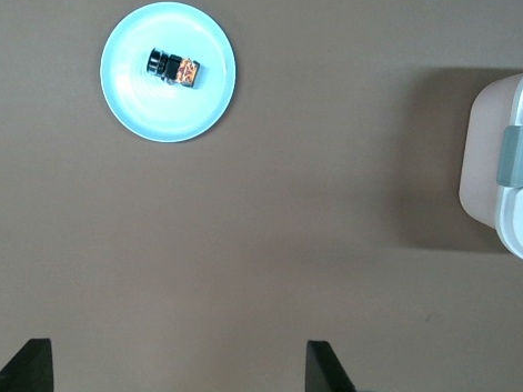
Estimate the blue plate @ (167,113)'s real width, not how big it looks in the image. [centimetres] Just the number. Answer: 18.6
